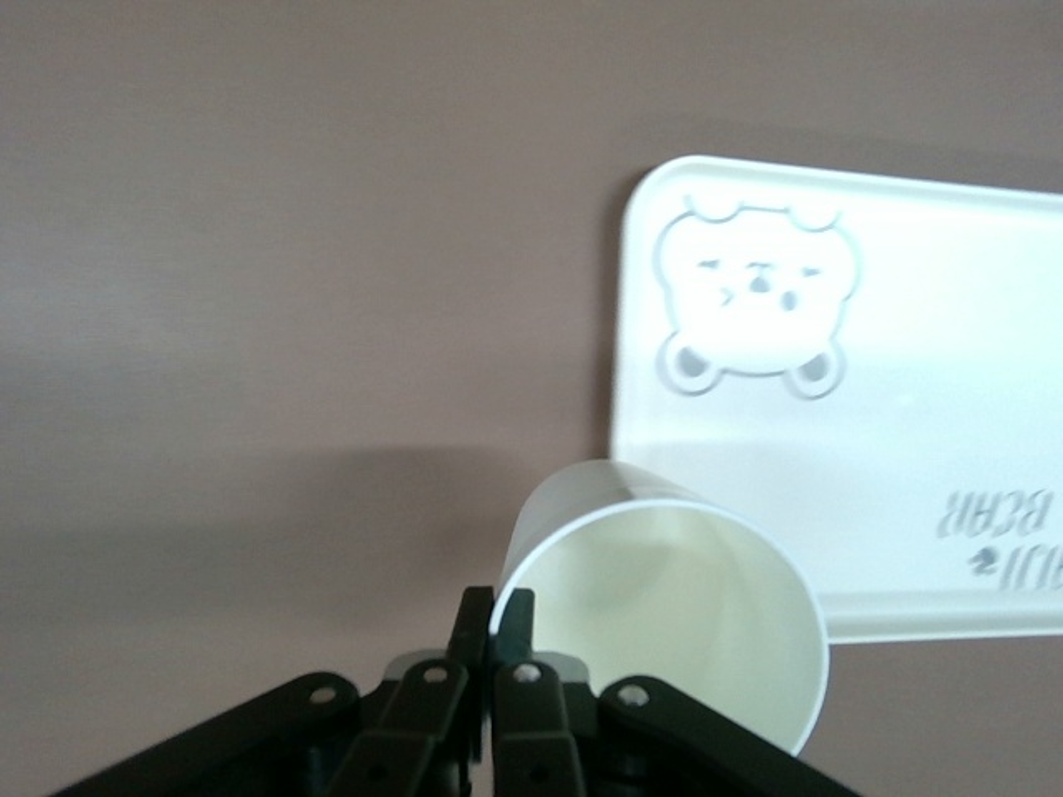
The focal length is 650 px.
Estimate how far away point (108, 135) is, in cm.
24.6
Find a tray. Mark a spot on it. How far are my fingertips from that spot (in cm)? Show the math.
Where the fingertips would meet: at (496, 649), depth ≈ 16.4 cm
Tray: at (839, 341), depth ≈ 30.3 cm
Ahead = object depth − fingertip depth = 30.3 − 16.4 = 13.9 cm
Right of the fingertips ≈ 15.4 cm
Down from the fingertips ≈ -9.3 cm
Straight-line distance = √(ahead² + right² + down²) = √(13.9² + 15.4² + (-9.3)²) = 22.7 cm
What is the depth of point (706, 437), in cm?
29.6
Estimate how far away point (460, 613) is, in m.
0.15
